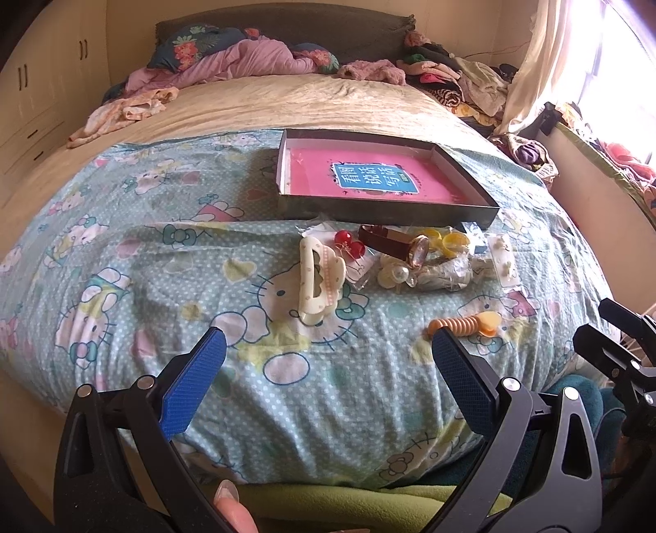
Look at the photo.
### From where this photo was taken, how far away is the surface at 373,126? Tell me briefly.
That's 56.7 cm.

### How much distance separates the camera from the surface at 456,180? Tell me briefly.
Close to 38.5 cm.

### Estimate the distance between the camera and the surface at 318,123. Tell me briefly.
Somewhere near 51.6 cm.

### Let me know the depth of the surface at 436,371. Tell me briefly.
It's 18.5 cm away.

